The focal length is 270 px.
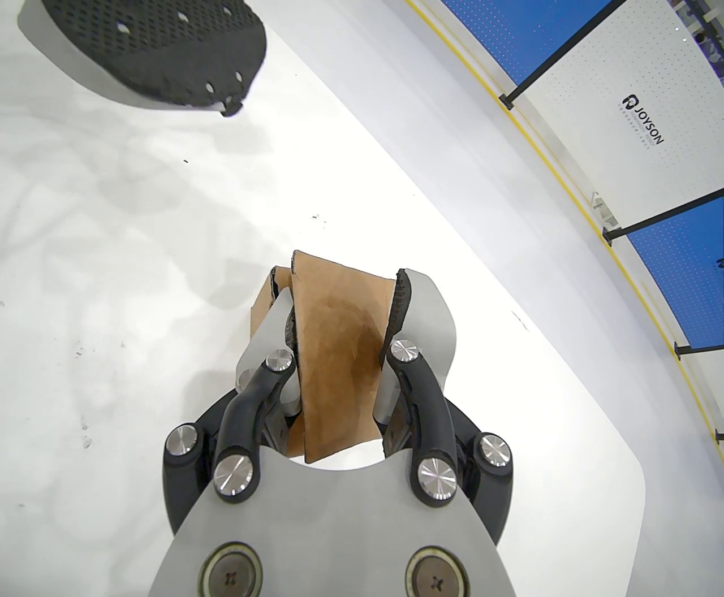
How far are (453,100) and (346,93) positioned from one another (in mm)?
824

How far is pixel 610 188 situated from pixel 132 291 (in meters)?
3.03

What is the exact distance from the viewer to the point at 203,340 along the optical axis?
0.19m

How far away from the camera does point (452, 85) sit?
1643 mm

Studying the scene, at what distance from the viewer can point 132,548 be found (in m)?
0.14

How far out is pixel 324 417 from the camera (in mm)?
107

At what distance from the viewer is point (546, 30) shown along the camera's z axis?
5.083 feet

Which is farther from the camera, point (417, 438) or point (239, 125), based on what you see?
point (239, 125)

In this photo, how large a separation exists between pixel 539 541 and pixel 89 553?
1.239 feet

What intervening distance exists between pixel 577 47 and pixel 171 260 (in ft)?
8.69

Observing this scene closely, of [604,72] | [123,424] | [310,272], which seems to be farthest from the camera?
[604,72]

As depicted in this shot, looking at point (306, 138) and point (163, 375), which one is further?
point (306, 138)

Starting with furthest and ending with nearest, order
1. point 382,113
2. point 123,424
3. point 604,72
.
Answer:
point 604,72, point 382,113, point 123,424

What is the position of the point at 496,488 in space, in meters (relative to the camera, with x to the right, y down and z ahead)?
(0.039, 0.049, 0.065)

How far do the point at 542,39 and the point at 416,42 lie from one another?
0.88m

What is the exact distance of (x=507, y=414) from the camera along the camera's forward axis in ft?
0.91

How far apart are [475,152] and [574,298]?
111.7 centimetres

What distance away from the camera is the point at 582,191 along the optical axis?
2092mm

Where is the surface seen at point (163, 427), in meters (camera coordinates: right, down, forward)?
(-0.111, 0.083, 0.167)

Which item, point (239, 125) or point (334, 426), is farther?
point (239, 125)

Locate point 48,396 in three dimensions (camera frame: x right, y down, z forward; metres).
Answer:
(-0.168, 0.058, 0.149)

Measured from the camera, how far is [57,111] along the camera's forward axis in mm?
185

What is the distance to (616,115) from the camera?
5.387 ft
